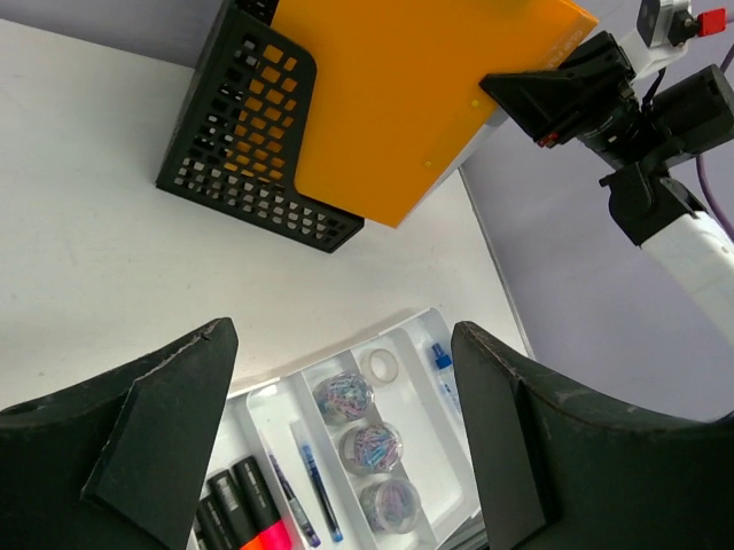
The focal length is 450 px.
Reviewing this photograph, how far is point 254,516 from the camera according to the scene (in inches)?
18.13

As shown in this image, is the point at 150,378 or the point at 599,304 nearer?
the point at 150,378

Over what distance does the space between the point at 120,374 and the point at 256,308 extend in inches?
19.00

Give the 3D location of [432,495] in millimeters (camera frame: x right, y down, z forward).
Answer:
(101, 292, 604)

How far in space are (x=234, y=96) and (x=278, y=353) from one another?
0.983 feet

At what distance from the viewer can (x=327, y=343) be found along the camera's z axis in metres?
0.611

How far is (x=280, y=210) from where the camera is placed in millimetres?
598

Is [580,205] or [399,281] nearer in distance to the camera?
[399,281]

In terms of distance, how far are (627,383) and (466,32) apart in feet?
2.232

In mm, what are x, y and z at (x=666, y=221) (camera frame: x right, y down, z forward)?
(312, -58, 450)

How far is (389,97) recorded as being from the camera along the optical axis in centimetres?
44.7

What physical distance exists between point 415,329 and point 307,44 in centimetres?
44.4

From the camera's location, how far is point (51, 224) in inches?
18.67

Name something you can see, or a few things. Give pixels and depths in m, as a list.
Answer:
- folder [413,92]: 0.442 m

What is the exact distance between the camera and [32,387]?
1.348ft

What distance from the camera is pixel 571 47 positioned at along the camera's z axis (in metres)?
0.405

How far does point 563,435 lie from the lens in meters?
0.069

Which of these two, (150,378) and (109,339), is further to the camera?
(109,339)
